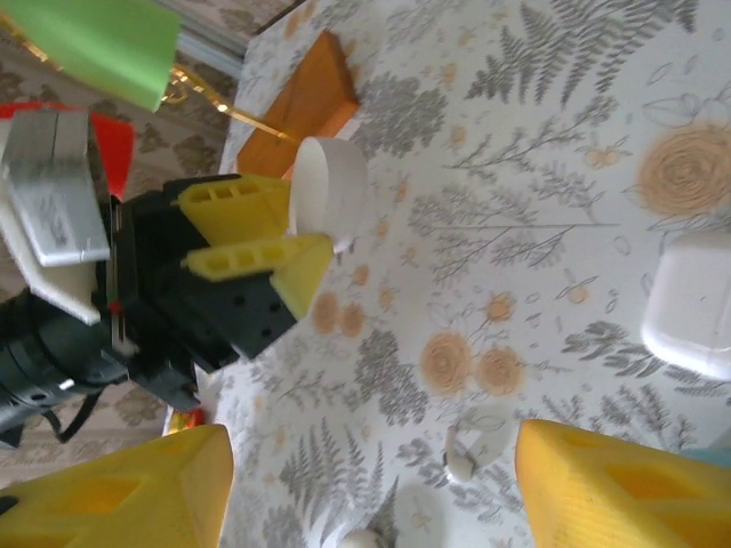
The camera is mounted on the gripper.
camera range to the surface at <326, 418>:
38.4 centimeters
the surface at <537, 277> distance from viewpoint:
26.0 centimeters
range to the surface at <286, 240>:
20.3 centimeters
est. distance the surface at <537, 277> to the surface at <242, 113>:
36.3 centimeters
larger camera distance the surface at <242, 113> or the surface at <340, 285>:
the surface at <242, 113>
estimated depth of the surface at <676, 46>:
22.5 centimeters
